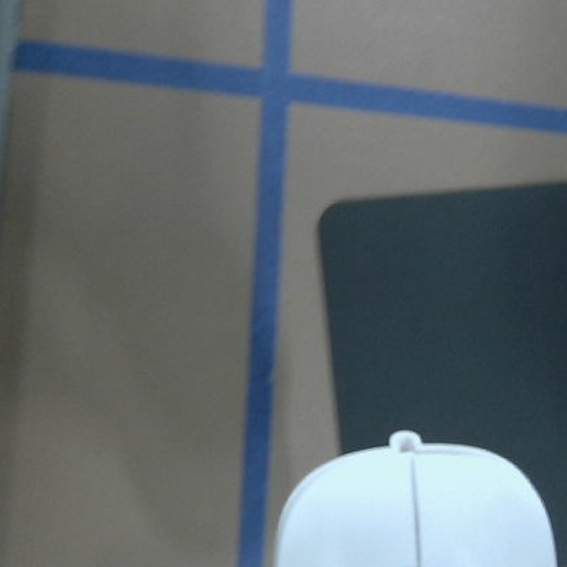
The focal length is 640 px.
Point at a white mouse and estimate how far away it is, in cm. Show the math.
Position in the image: (416, 547)
Edges: (277, 542), (552, 542)
Span in pixels = 552 - 277 = 275 px
True span ≈ 5.3 cm
Depth = focal length * true span / span in pixels = 640 * 5.3 / 275 = 12.3 cm
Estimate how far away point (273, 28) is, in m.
0.227
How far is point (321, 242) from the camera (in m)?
0.239
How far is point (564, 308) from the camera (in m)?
0.272
